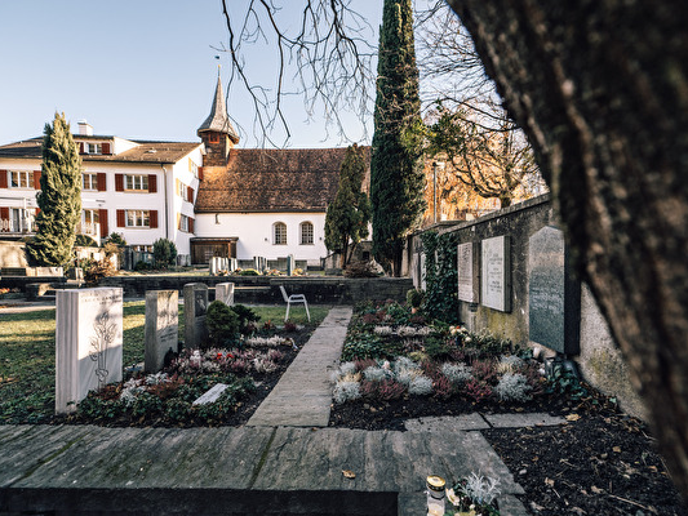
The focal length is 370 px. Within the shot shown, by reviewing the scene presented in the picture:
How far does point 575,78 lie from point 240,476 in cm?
253

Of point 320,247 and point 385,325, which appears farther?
point 320,247

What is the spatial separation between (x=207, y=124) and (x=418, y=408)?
3575cm

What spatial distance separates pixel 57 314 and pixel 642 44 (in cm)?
485

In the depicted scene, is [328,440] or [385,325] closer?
[328,440]

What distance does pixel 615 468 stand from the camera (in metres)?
2.27

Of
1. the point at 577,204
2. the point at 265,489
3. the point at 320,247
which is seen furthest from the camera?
the point at 320,247

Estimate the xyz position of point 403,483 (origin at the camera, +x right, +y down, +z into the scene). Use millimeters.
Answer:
(345, 1297, 2132)

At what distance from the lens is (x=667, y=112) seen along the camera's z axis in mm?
470

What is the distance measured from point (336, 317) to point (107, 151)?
95.2 feet

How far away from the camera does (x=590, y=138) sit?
0.58 meters

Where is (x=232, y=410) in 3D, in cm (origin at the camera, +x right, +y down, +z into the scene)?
(-109, 151, 373)

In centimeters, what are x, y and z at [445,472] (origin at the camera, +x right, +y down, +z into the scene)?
(62, 130, 223)

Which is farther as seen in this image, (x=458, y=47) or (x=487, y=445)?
(x=458, y=47)

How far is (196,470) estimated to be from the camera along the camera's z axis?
7.73 ft

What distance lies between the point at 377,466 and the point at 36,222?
2514cm

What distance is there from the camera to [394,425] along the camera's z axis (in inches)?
129

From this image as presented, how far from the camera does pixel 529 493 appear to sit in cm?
206

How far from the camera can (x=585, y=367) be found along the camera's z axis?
381 cm

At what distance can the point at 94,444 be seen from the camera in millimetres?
2736

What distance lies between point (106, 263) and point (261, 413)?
16.5 meters

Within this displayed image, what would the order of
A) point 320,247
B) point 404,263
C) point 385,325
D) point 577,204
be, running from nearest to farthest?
point 577,204 → point 385,325 → point 404,263 → point 320,247

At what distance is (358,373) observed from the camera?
442 cm
